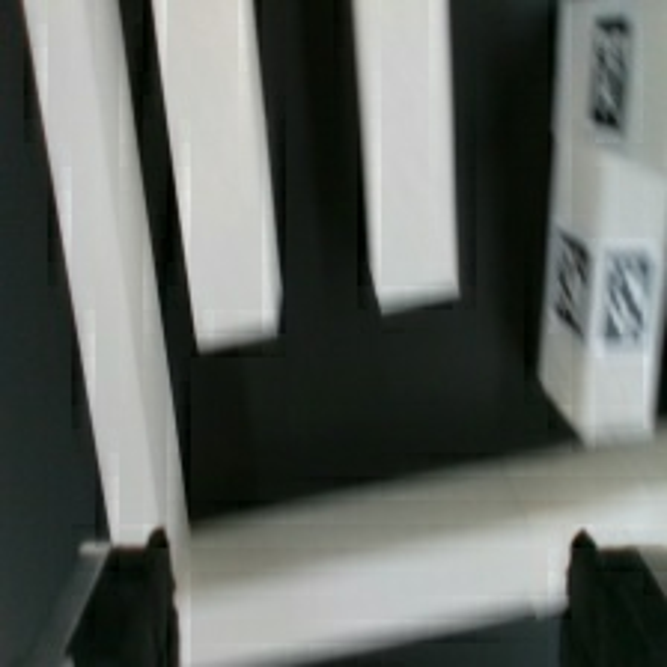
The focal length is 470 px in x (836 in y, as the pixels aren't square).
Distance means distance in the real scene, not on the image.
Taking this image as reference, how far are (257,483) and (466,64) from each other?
0.14m

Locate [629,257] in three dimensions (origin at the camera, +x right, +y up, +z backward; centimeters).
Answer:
(11.0, 1.5, -17.9)

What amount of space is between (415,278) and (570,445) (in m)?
0.10

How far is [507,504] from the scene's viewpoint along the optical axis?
0.20m

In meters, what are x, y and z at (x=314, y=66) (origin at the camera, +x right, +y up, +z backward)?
(-0.010, 0.060, -0.193)

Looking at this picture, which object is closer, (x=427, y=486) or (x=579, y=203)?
(x=579, y=203)

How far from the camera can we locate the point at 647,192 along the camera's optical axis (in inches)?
6.89

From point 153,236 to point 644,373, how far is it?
0.20 metres

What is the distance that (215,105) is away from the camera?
0.17 meters

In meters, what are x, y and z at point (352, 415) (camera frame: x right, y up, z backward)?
(0.007, -0.023, -0.218)

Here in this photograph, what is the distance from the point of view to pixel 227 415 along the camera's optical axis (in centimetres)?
21.5

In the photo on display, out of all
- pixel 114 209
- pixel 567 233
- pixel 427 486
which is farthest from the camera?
pixel 427 486

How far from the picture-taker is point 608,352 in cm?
18.4

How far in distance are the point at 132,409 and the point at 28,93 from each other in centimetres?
8.3

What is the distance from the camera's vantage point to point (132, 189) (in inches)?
7.38

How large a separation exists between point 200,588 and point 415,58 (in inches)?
5.73

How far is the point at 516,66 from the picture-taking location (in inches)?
7.76

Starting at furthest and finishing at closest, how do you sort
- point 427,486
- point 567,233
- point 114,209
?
point 427,486 > point 567,233 > point 114,209

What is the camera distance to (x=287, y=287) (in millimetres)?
207

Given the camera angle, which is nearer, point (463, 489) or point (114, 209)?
point (114, 209)

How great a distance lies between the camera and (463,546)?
0.20 m

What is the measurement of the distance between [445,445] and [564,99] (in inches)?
3.85

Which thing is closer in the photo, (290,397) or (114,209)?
(114,209)
